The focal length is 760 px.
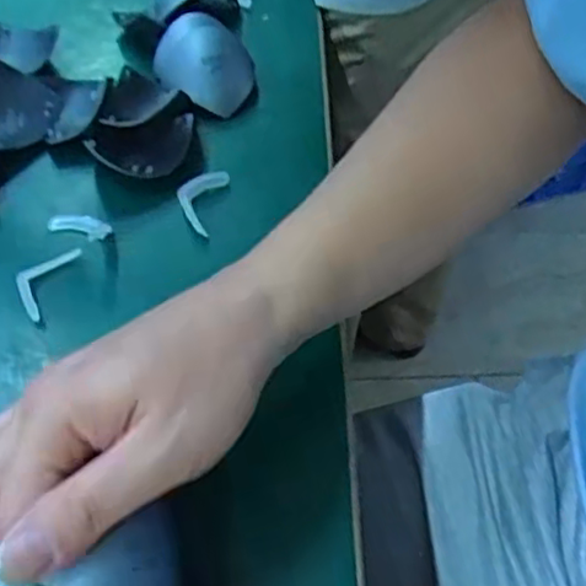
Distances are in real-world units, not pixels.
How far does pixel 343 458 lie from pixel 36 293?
184 millimetres

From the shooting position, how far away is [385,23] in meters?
0.55

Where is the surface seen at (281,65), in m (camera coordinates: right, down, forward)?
(-0.008, -0.155, 0.520)

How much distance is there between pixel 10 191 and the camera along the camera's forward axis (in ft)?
1.46

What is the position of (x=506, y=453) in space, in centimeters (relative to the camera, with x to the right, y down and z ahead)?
(13.2, 9.9, 46.7)

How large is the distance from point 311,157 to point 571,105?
183 mm

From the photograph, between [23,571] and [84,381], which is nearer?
[23,571]

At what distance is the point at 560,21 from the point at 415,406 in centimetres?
27.5

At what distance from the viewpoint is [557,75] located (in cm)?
34.7

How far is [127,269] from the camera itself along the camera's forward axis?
42.1 centimetres

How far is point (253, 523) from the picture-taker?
32.5 cm

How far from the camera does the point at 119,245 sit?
1.395ft

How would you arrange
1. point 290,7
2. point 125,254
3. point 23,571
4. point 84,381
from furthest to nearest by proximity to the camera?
point 290,7, point 125,254, point 84,381, point 23,571

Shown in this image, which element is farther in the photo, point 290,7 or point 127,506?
point 290,7

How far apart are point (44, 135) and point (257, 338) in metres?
0.24

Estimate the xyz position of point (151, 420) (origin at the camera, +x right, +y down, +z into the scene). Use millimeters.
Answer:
(-50, 45, 268)

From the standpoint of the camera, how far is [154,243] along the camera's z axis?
0.43 metres

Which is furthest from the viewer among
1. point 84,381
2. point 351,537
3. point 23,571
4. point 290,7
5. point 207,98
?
point 290,7

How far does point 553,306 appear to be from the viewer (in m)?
1.23

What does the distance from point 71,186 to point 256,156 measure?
11.4cm

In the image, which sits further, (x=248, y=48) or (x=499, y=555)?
(x=248, y=48)

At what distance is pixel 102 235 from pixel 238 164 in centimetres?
9.8

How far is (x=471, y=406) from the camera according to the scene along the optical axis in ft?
1.66
